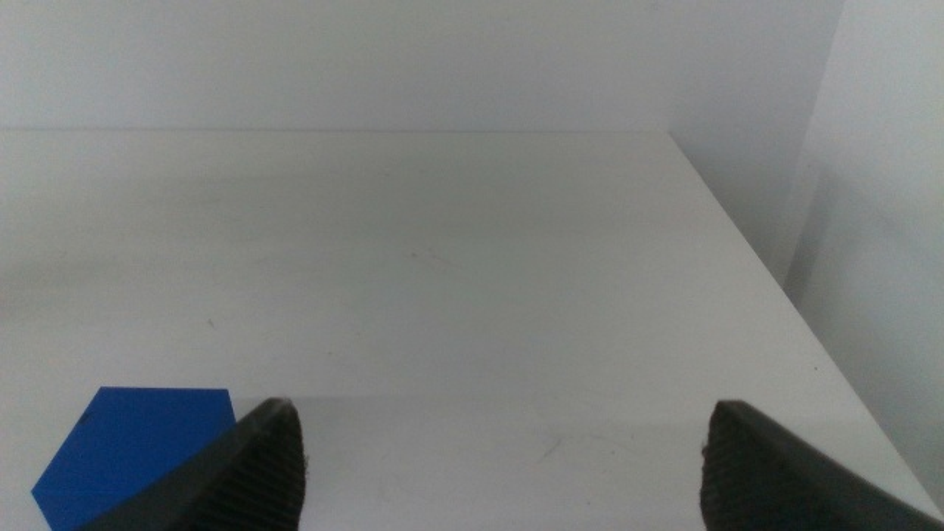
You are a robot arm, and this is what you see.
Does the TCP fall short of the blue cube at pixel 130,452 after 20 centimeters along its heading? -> Nope
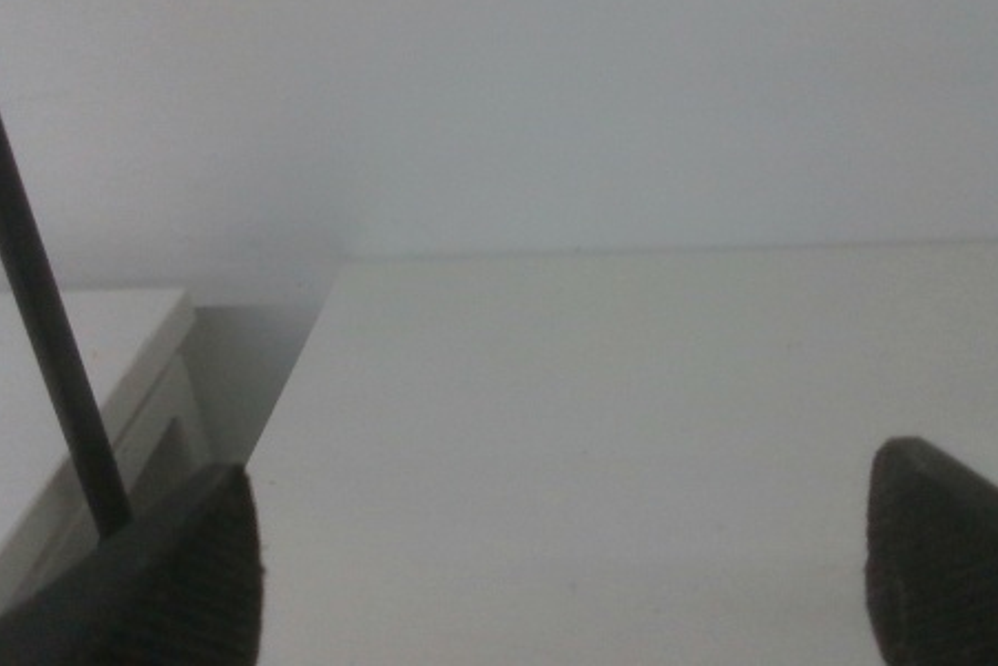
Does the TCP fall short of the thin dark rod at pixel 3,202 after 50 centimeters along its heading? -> Nope
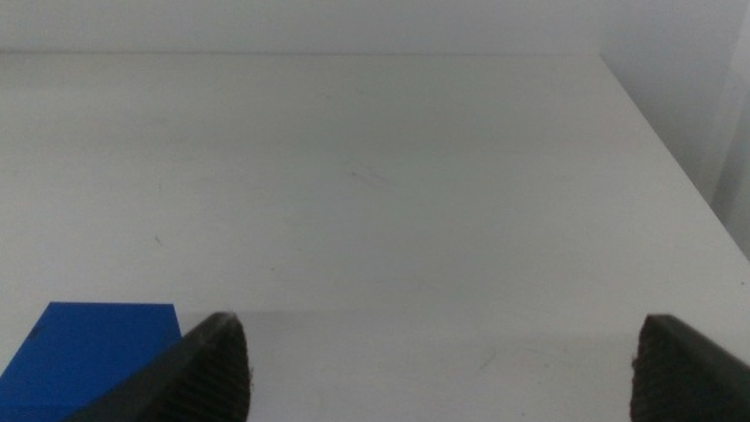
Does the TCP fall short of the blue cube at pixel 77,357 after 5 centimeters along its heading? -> Yep
